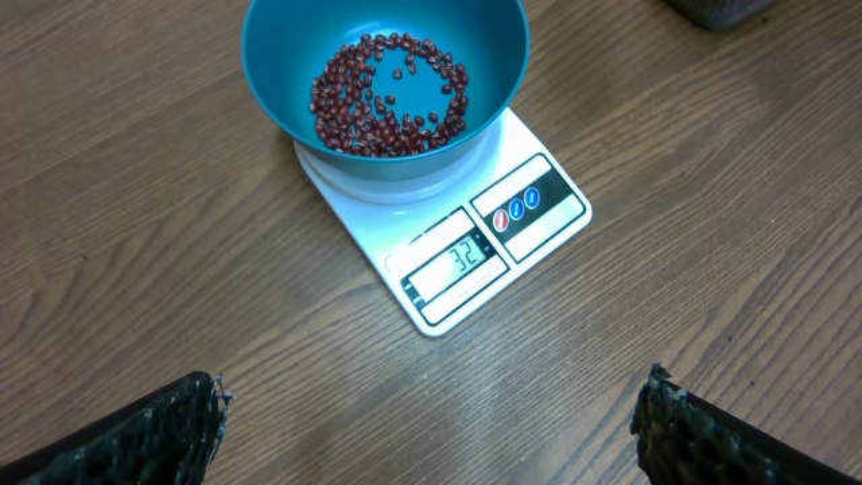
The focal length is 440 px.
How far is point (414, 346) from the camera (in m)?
0.30
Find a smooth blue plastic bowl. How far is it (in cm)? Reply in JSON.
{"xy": [298, 31], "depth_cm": 29.3}
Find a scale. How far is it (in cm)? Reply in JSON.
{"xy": [455, 228], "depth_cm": 30.3}
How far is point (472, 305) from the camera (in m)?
0.29
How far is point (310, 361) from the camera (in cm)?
29.3
